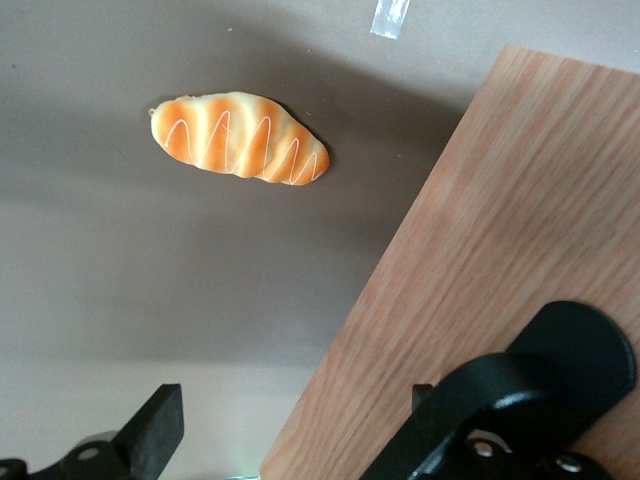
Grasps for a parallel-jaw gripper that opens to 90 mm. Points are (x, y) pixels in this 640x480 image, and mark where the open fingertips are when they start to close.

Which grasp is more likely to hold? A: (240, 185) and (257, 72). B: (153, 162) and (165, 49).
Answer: A

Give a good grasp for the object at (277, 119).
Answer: [[236, 179], [261, 79]]

